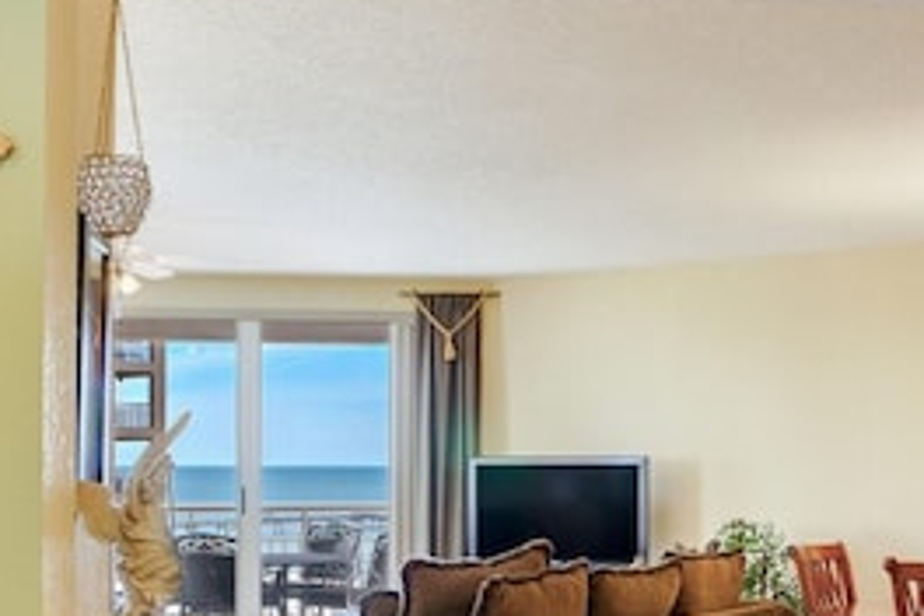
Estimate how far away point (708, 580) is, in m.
4.742
